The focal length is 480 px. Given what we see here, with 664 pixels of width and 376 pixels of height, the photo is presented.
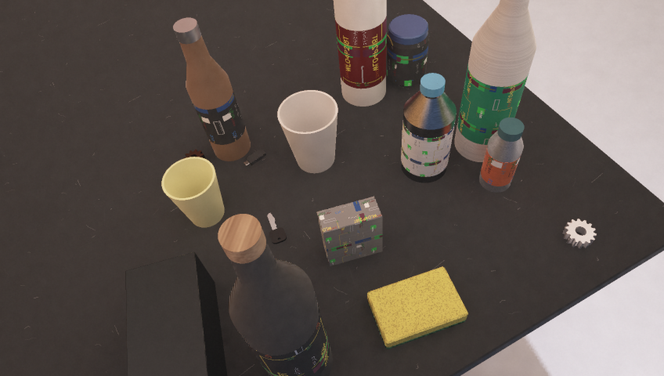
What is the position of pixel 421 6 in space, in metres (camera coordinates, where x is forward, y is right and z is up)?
(0.956, 0.178, 0.361)

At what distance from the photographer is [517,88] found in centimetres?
60.6

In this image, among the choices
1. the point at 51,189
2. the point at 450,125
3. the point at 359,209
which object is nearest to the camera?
the point at 359,209

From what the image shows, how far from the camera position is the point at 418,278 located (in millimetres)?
593

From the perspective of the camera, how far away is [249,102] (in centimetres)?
83.8

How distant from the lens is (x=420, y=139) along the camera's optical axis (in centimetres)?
63.2

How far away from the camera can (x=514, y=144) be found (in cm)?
61.2

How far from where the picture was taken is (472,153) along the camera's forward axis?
0.71 metres

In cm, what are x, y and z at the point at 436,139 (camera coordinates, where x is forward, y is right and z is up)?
(62.8, 13.7, 6.4)

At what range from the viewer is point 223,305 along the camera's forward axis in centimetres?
62.1

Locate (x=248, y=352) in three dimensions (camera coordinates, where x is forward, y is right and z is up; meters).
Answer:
(0.582, -0.101, -0.200)

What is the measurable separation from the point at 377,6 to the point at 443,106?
0.18m

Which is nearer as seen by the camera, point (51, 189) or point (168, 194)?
point (168, 194)

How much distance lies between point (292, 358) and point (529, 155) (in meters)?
0.48

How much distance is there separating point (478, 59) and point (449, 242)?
238 millimetres

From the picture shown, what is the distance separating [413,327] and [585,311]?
41.85 inches

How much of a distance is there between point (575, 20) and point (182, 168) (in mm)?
2091

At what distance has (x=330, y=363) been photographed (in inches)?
21.46

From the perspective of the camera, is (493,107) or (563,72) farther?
(563,72)

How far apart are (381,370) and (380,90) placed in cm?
44.1

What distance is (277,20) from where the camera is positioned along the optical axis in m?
0.97

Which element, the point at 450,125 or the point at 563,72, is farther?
the point at 563,72

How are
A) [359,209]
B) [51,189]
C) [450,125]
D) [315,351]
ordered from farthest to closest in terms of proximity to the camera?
[51,189]
[450,125]
[359,209]
[315,351]
